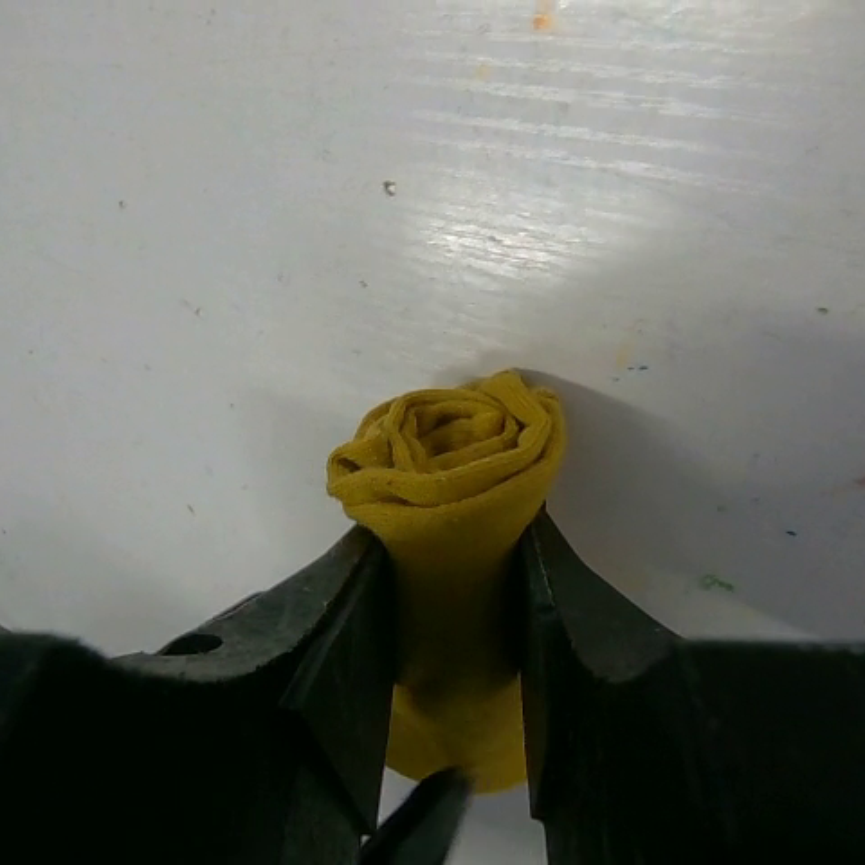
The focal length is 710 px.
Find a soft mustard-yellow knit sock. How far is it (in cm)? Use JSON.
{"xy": [446, 473], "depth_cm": 11.8}
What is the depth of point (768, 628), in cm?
14.2
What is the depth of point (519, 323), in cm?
14.0
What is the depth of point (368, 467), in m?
0.124
